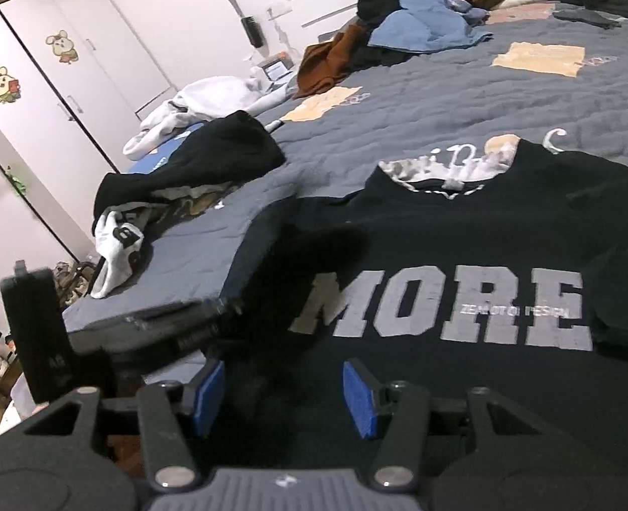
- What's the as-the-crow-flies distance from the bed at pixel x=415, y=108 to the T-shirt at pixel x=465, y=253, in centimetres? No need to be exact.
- About 39 cm.
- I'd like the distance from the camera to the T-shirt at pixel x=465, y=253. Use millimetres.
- About 315 mm.
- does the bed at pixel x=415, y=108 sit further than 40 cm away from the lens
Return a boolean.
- True
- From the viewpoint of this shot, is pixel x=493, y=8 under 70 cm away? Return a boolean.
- False
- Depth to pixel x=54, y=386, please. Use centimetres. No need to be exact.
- About 16 cm.
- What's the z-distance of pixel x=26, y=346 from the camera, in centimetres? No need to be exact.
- About 15 cm.
